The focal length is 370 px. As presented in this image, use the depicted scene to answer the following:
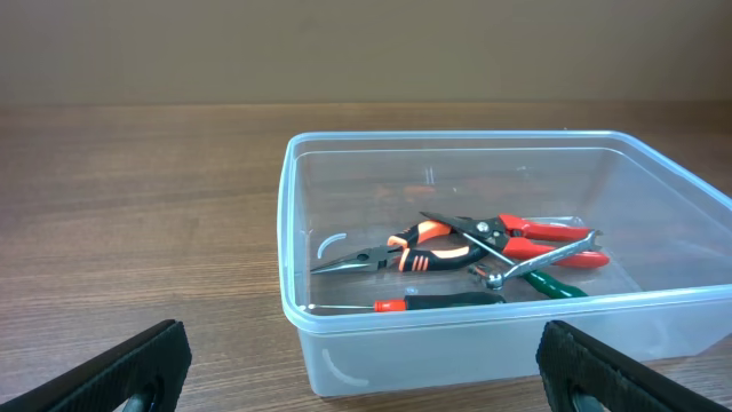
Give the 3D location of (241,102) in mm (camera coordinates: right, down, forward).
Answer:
(-198, -164, 583)

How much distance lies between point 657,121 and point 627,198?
1.328 feet

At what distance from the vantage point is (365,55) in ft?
1.883

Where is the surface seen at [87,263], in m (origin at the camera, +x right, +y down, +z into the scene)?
(-0.234, 0.047, 0.307)

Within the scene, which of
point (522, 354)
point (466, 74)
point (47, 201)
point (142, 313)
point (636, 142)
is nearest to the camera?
point (522, 354)

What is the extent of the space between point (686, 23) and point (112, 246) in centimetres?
89.6

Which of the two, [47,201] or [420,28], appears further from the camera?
[420,28]

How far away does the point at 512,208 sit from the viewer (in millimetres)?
379

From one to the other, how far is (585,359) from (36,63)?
701mm

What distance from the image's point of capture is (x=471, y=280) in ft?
1.051

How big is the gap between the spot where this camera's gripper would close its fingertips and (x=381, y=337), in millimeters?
88

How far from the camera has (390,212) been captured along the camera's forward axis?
356mm

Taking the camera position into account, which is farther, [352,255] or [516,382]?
[352,255]

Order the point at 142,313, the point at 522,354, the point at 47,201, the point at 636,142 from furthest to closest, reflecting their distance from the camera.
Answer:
1. the point at 47,201
2. the point at 636,142
3. the point at 142,313
4. the point at 522,354

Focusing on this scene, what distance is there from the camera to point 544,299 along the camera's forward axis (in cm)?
30.6

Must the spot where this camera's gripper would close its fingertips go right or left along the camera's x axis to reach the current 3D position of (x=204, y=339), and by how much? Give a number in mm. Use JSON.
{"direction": "left", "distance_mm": 115}

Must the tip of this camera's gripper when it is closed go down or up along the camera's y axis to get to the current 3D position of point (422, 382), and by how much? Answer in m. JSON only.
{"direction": "down", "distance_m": 0.079}

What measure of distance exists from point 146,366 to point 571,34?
2.377 ft

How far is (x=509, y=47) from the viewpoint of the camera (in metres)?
0.602

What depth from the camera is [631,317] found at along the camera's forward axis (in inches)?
8.03

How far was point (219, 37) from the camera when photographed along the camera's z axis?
0.524 m

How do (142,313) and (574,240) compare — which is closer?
(142,313)

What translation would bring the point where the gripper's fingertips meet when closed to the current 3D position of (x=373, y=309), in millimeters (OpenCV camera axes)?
(5, 46, 193)

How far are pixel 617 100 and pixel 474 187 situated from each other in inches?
21.29

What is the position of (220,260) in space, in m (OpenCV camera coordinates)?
(-0.128, 0.046, 0.319)

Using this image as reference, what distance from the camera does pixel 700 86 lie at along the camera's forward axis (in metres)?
0.713

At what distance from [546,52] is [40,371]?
734 mm
